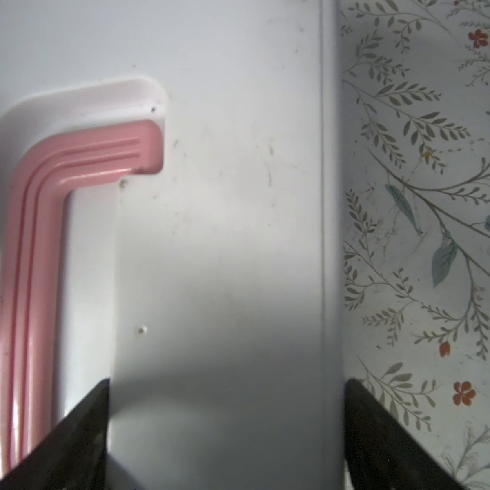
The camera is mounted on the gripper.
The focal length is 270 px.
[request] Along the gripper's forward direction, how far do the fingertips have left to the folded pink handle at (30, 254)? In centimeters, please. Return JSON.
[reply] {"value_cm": 2.1}
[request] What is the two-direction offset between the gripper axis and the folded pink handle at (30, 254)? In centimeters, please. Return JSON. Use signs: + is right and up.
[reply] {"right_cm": -6.7, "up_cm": 4.1}
